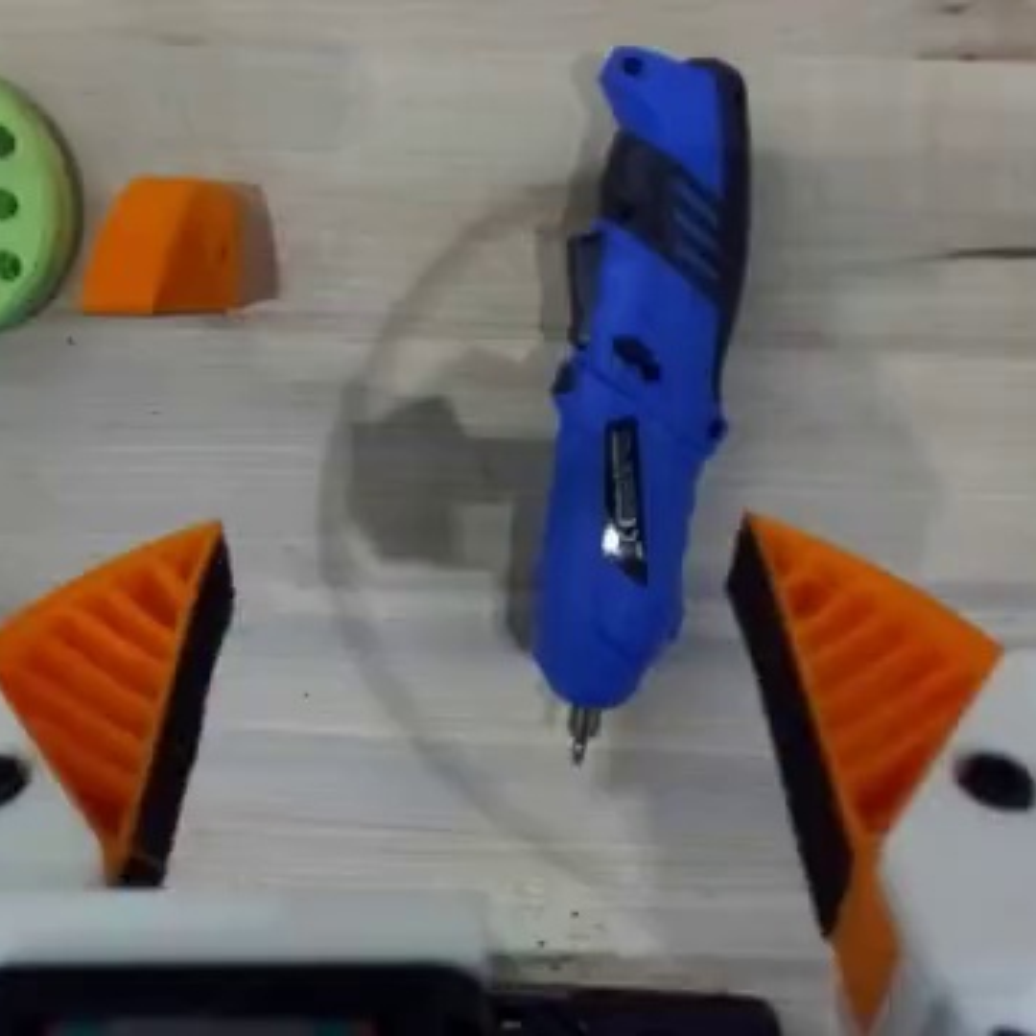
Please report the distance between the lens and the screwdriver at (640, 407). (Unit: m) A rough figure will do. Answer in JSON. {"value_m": 0.32}
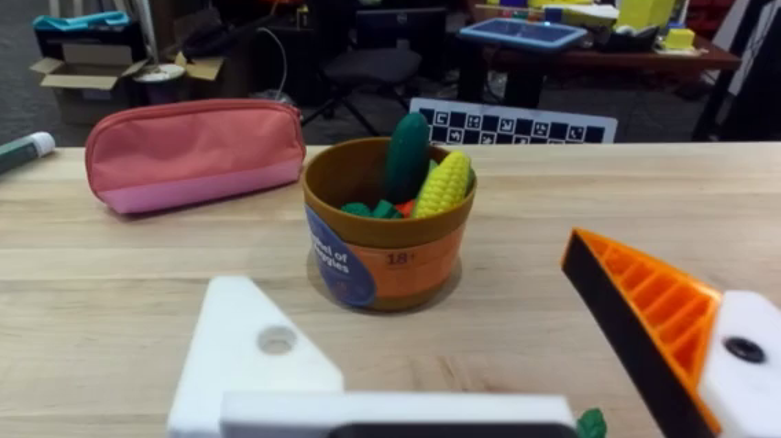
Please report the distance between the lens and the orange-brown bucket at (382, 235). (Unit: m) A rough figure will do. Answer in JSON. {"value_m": 0.36}
